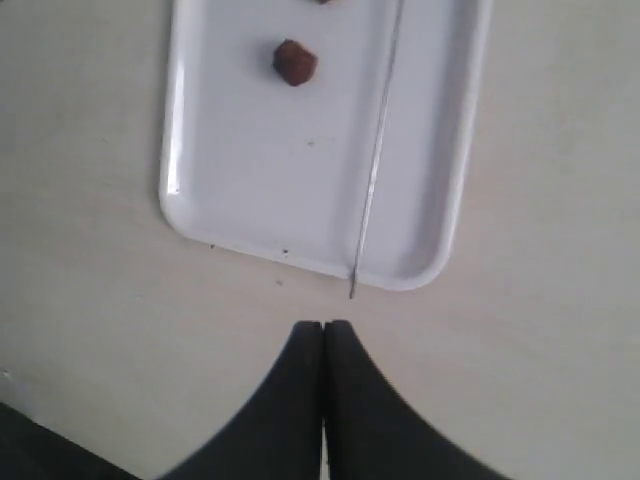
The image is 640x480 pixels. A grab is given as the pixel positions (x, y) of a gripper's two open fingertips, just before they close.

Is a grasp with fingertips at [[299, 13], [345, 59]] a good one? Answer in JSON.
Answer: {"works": false, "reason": "misses"}

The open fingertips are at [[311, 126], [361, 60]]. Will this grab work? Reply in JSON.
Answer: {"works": false, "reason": "misses"}

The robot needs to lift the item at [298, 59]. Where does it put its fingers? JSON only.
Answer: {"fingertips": [[285, 102], [314, 28]]}

